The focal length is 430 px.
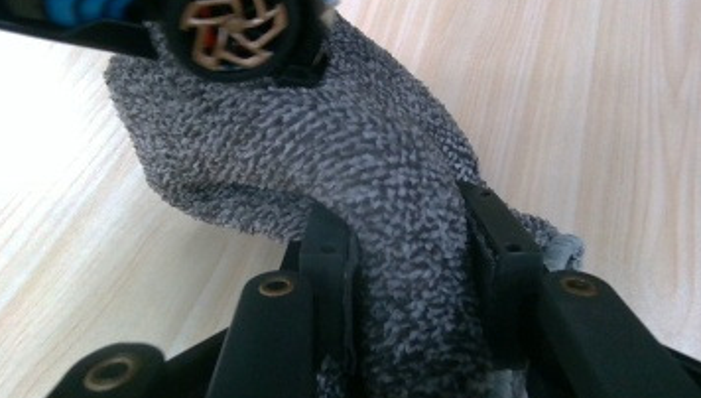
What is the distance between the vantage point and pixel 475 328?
0.077 m

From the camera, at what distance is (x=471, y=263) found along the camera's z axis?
0.268 ft

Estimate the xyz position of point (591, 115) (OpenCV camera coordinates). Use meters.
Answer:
(0.111, -0.038, 0.192)

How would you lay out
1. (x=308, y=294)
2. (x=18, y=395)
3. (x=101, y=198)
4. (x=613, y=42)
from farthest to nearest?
1. (x=613, y=42)
2. (x=101, y=198)
3. (x=18, y=395)
4. (x=308, y=294)

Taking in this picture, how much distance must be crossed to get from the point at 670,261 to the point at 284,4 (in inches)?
6.72

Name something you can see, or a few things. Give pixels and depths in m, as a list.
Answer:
- cloth (339, 152): 0.083 m

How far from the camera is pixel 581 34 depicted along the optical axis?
0.709 ft

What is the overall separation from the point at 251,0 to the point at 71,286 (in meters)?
0.135

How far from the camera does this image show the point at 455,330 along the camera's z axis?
7.5 cm

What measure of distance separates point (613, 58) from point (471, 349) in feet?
0.654

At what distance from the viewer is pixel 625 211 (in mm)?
169

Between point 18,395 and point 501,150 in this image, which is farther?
point 501,150

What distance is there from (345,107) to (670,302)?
0.482 ft

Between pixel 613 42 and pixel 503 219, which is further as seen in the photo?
pixel 613 42

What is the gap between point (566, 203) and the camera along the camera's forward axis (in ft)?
0.559

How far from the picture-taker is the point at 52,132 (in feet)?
0.604

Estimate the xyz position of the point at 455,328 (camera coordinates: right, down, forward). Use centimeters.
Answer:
(1.9, 2.3, 7.5)

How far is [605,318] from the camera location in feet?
0.200
